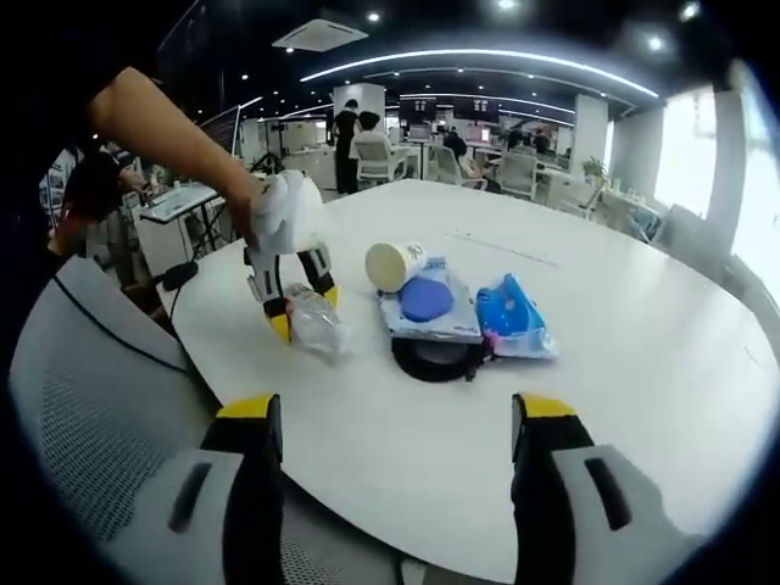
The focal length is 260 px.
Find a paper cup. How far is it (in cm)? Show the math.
Pixel: (394, 265)
Edges: (366, 267), (423, 267)
Size in the image = 423 - 366 = 57 px
Actual size ≈ 8.4 cm
Depth = focal length × actual size / size in the image = 260 × 8.4 / 57 = 38.3 cm
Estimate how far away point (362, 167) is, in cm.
291.1
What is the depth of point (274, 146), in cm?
473.3
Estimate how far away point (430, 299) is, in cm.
34.7
